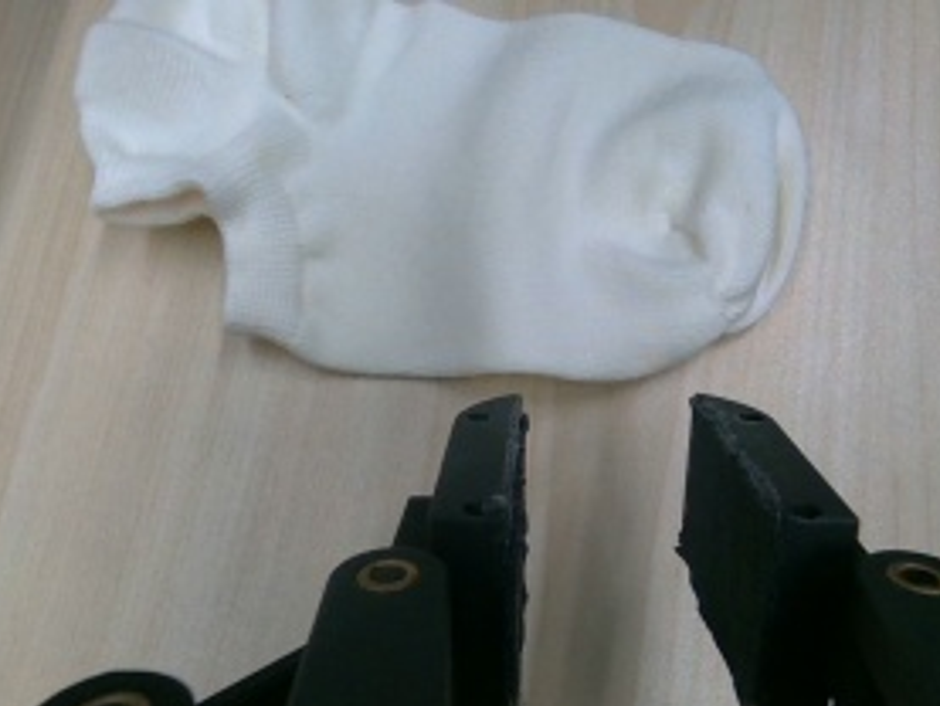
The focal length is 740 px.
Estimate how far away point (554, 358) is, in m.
0.147
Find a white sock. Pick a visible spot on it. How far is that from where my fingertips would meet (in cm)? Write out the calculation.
Where the fingertips would meet: pixel (609, 450), depth ≈ 11.2 cm
White sock: pixel (500, 195), depth ≈ 15.6 cm
Forward = object depth − fingertip depth = 15.6 − 11.2 = 4.4 cm
Right of the fingertips ≈ -1.9 cm
Down from the fingertips ≈ -5.2 cm
Total distance = √(forward² + right² + down²) = √(4.4² + (-1.9)² + (-5.2)²) = 7.1 cm
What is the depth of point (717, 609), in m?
0.089
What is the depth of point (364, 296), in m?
0.152
